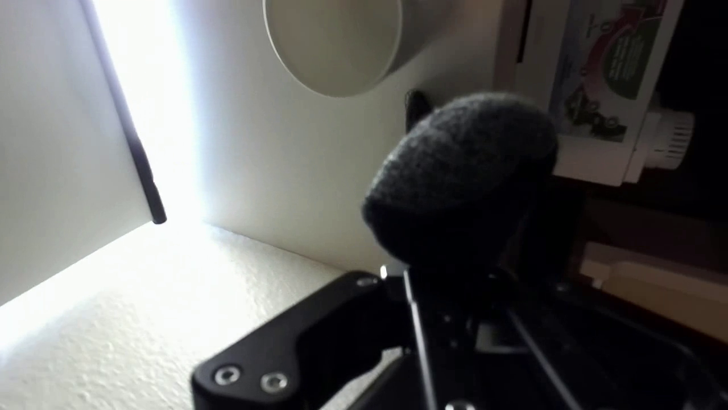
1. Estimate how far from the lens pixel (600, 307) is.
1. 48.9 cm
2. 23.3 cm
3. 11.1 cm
3
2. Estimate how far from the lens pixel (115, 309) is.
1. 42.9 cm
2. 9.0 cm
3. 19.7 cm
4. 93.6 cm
1
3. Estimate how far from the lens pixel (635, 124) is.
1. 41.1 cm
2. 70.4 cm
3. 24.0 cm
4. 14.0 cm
1
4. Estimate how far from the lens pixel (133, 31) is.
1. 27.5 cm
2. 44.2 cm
2
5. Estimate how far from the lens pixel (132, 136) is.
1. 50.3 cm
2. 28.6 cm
1
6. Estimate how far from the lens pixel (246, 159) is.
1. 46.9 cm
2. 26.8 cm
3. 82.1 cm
1
